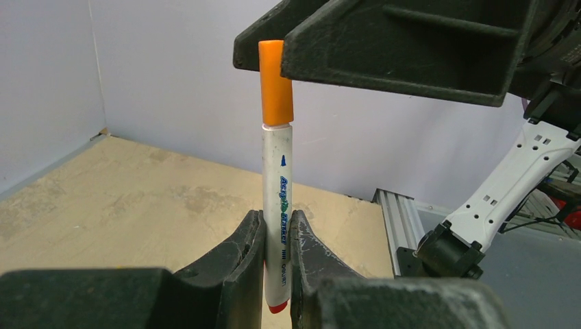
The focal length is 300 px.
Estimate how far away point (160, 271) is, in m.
0.037
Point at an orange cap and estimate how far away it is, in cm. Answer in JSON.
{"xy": [277, 113], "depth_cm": 11.2}
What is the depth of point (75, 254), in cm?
44.9
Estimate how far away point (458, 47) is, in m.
0.105
